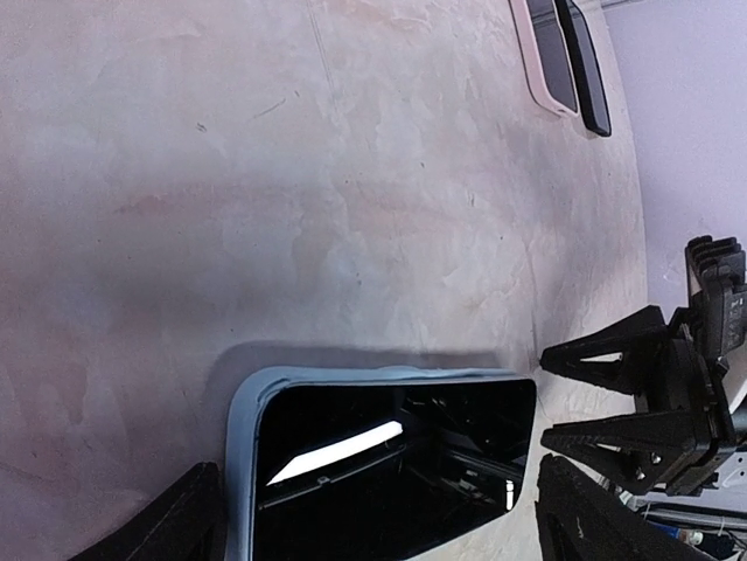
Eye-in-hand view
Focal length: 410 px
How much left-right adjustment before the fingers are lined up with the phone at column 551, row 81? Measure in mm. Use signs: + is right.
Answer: +122
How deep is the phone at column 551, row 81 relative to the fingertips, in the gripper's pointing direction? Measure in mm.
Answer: 218
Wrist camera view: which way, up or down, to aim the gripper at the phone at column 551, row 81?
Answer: up
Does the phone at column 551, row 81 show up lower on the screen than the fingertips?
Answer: no
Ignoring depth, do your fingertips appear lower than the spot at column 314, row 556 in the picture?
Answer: no
